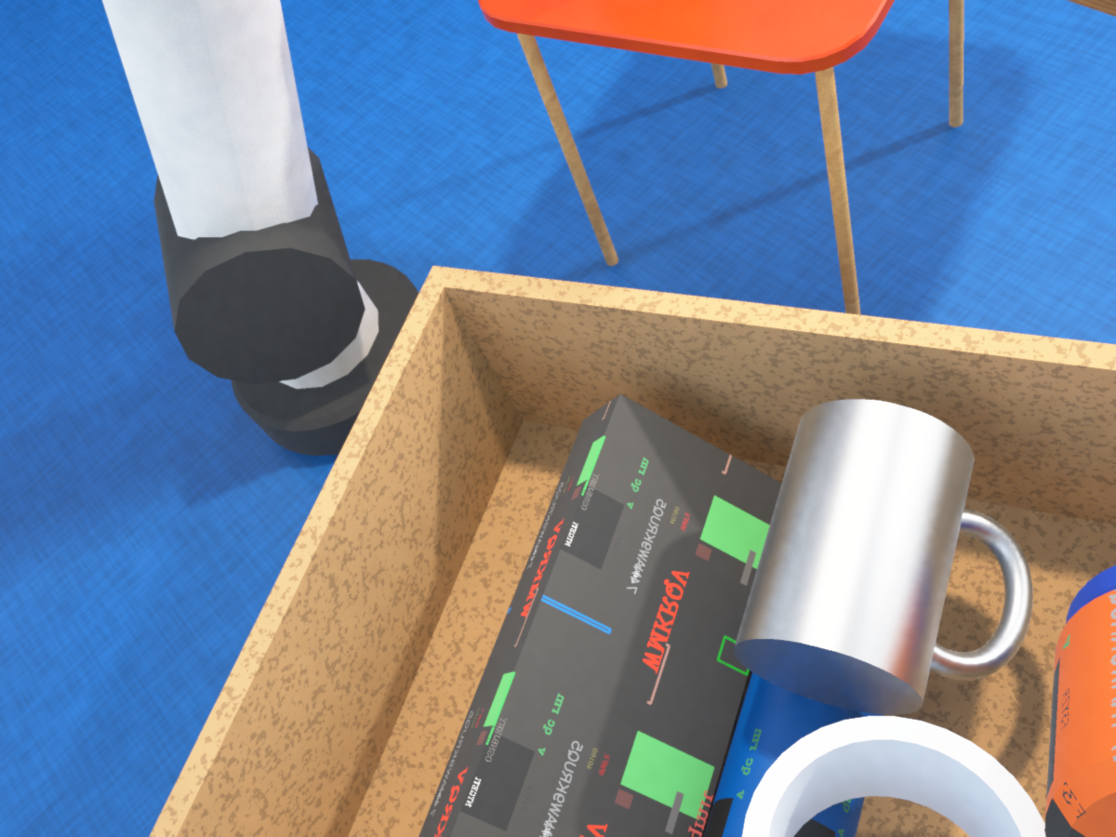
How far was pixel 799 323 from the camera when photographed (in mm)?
442

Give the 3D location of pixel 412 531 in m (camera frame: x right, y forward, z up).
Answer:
(-0.067, 0.517, -0.052)

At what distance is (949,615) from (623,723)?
0.506ft

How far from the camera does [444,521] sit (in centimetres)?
54.2

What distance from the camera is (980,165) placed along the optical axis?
1.998 ft

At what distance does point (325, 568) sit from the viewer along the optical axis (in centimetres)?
46.0

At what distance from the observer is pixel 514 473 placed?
0.586 meters

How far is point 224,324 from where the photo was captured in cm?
53.8

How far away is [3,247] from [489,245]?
1.296ft

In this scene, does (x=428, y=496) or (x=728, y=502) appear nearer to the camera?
(x=728, y=502)

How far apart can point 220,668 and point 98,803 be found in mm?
86

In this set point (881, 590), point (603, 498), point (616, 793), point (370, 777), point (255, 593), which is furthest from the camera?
point (255, 593)

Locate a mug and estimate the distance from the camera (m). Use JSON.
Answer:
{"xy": [872, 563], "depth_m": 0.377}

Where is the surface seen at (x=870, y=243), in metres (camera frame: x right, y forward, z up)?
(0.168, 0.603, 0.094)

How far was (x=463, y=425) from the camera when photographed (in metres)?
0.545

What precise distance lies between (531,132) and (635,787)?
1.457 ft

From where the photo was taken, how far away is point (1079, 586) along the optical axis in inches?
18.64

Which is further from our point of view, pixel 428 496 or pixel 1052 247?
pixel 1052 247
